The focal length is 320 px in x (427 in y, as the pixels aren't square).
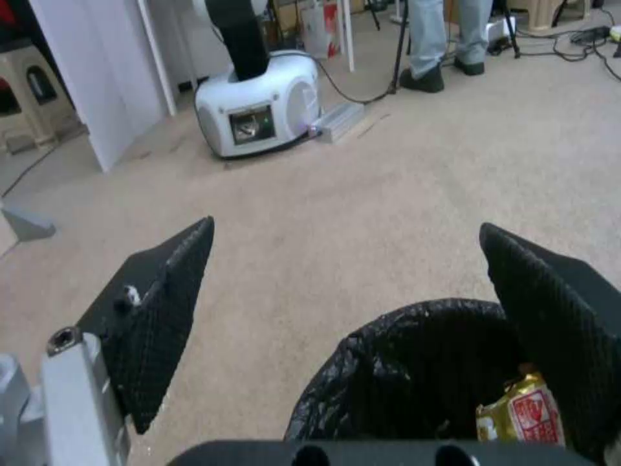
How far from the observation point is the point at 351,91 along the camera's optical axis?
160.7 cm

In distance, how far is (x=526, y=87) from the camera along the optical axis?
4.070ft

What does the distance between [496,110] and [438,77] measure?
0.301 m

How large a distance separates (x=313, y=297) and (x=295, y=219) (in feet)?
0.868

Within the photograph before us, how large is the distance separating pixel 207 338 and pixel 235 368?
103mm

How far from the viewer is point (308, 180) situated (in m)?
1.055

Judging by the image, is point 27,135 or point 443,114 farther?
point 27,135

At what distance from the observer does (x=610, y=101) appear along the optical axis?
1027 millimetres

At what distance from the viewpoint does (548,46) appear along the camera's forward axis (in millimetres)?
1496

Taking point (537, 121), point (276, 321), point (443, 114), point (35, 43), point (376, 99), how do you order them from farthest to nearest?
point (35, 43) → point (376, 99) → point (443, 114) → point (537, 121) → point (276, 321)

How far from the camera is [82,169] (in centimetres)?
159.9

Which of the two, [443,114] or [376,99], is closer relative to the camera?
[443,114]

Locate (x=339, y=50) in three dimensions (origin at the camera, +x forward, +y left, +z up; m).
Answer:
(2.207, -0.220, 0.972)

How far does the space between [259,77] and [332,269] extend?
2.258 feet

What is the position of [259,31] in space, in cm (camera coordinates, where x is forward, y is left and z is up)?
(115.4, 18.2, 56.2)

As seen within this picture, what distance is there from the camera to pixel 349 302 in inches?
26.13

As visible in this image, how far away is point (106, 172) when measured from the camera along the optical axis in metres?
1.497
